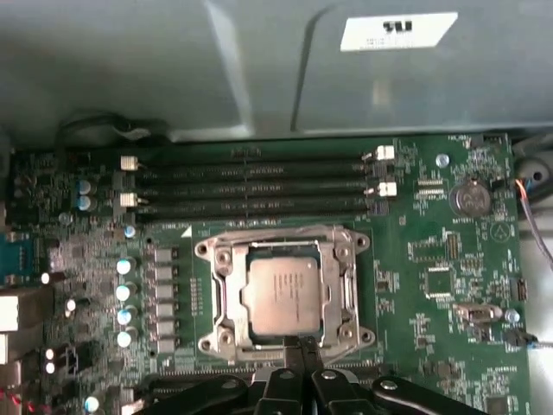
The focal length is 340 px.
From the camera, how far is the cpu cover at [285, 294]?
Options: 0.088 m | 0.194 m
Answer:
0.194 m
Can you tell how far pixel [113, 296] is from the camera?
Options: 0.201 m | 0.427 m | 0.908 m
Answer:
0.201 m
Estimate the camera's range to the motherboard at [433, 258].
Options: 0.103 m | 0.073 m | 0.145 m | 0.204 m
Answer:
0.204 m
